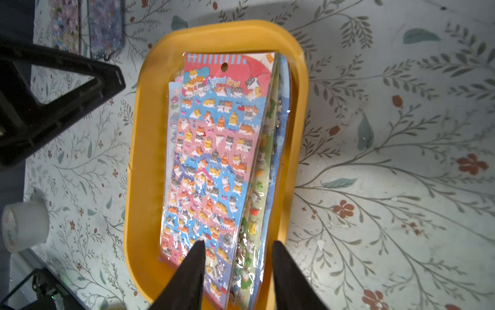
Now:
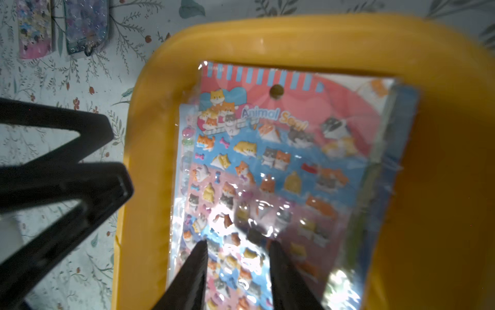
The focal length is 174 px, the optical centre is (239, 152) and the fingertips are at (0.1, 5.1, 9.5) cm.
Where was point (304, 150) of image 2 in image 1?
[238, 98]
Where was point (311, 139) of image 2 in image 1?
[241, 91]
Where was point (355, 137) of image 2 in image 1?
[260, 86]
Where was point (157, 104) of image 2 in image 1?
[154, 82]
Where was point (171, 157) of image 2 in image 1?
[164, 119]
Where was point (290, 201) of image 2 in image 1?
[232, 129]
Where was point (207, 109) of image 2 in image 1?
[187, 82]
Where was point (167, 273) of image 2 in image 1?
[163, 201]
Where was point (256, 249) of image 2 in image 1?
[215, 165]
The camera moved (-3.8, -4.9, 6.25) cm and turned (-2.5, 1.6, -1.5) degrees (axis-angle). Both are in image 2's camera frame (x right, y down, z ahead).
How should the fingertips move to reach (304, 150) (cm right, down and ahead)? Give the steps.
Same point in image 1: (238, 98)
Lens distortion: small
Without the rotation = (238, 98) rotated by (2.5, -1.6, 1.5) degrees = (235, 89)
Parallax in x = 235 − 304 = -69 px
Pixels from centre = 235 − 239 = -4 px
Depth = (focal length × move right − pixels from centre × move ahead) ÷ parallax = (174 × (-3.8) − (-4) × 6.25) ÷ (-69) = (-661.2 − (-25)) ÷ (-69) = -636.2 ÷ (-69) = 9.2 cm
Right of the camera = (x − centre x) × depth ÷ focal length = (304 − 239) × 9.2 ÷ 174 = 3.4 cm
Down from the camera = (y − centre y) × depth ÷ focal length = (150 − 152) × 9.2 ÷ 174 = -0.1 cm
Offset = (right, down, depth) − fingertips = (3.4, -0.1, 9.2) − (0.1, 5.1, 9.5) = (3.3, -5.2, -0.3) cm
Between the fingers? no
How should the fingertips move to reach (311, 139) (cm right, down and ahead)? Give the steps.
Same point in image 1: (241, 91)
Lens distortion: small
Without the rotation = (241, 91) rotated by (2.5, -1.6, 1.5) degrees = (238, 82)
Parallax in x = 238 − 311 = -73 px
Pixels from centre = 238 − 239 = -1 px
Depth = (focal length × move right − pixels from centre × move ahead) ÷ parallax = (174 × (-3.8) − (-1) × 6.25) ÷ (-73) = (-661.2 − (-6.25)) ÷ (-73) = -654.95 ÷ (-73) = 9.0 cm
Right of the camera = (x − centre x) × depth ÷ focal length = (311 − 239) × 9.0 ÷ 174 = 3.7 cm
Down from the camera = (y − centre y) × depth ÷ focal length = (139 − 152) × 9.0 ÷ 174 = -0.7 cm
Offset = (right, down, depth) − fingertips = (3.7, -0.7, 9.0) − (0.1, 5.1, 9.5) = (3.6, -5.8, -0.5) cm
Between the fingers? no
